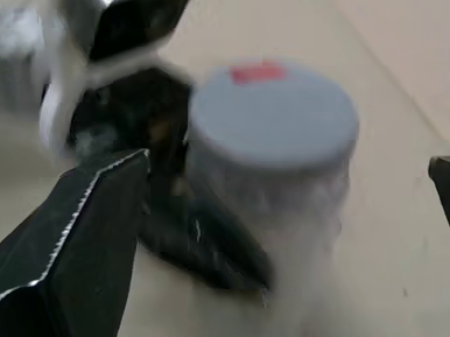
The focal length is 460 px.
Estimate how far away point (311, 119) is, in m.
0.117
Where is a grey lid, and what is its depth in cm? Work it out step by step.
Location: (276, 116)
Edge pixels: (190, 116), (357, 116)
Apparent size = 357 - 190 = 167 px
True size: about 4.3 cm
Depth = focal length * true size / apparent size = 460 * 4.3 / 167 = 11.8 cm
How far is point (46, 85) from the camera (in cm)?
21.9
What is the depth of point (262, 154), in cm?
10.7
